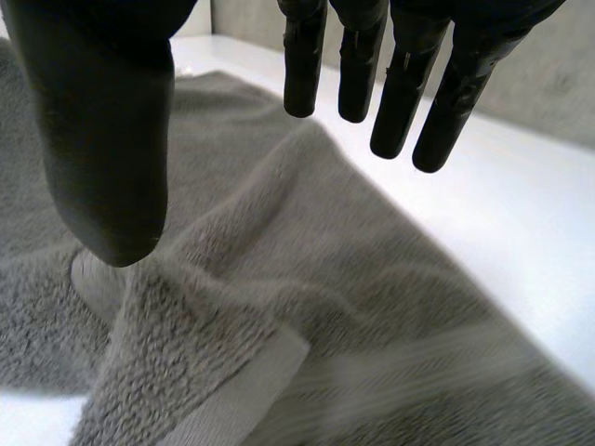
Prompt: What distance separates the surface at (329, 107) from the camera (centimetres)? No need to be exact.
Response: 56 cm

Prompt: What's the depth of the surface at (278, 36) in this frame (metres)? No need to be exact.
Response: 0.80 m

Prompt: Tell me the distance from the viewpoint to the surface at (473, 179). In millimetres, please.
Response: 413 mm

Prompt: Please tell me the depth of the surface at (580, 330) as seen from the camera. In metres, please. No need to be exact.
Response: 0.26 m

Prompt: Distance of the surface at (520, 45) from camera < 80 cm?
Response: Yes

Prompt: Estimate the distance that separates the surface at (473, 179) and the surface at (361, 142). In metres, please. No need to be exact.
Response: 0.14 m

